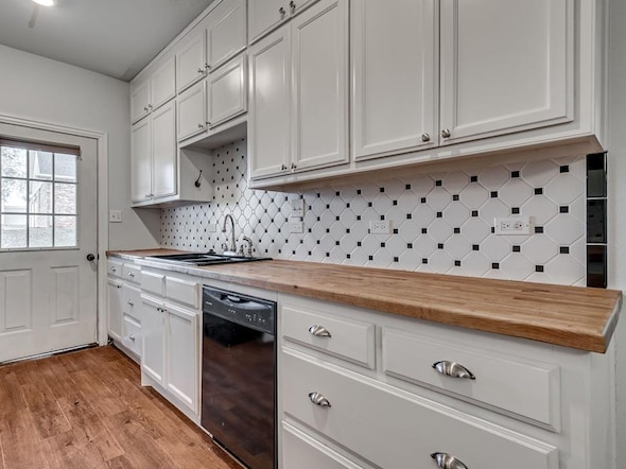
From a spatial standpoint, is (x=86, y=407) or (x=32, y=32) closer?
(x=86, y=407)

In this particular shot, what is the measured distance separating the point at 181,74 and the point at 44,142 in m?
1.47

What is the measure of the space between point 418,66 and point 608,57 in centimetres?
60

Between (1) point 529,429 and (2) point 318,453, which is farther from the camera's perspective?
(2) point 318,453

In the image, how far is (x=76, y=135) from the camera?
3149mm

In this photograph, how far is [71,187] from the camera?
123 inches

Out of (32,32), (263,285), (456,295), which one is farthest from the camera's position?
(32,32)

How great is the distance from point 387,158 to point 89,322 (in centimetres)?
325

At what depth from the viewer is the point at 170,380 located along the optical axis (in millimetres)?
2048

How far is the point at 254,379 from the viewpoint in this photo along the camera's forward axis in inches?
58.6

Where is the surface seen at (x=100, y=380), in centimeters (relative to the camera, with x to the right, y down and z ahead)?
(-159, 109, 252)

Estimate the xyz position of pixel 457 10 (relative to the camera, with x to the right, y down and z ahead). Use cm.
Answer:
(50, -77, 118)

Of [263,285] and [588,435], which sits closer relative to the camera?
[588,435]

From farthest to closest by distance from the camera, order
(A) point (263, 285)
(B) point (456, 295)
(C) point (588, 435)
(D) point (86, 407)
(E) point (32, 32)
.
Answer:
(E) point (32, 32), (D) point (86, 407), (A) point (263, 285), (B) point (456, 295), (C) point (588, 435)

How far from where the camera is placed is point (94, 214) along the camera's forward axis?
3248 millimetres

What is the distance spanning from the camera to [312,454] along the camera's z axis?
1248 millimetres

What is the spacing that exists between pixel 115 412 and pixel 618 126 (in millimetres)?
2815

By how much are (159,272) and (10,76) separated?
7.52ft

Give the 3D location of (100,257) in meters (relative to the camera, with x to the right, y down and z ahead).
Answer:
(-2.07, 0.22, 3.27)

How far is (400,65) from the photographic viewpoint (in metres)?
1.33

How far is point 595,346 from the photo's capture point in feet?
2.23

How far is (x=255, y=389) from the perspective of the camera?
1483mm

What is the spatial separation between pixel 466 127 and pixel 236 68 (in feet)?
4.90
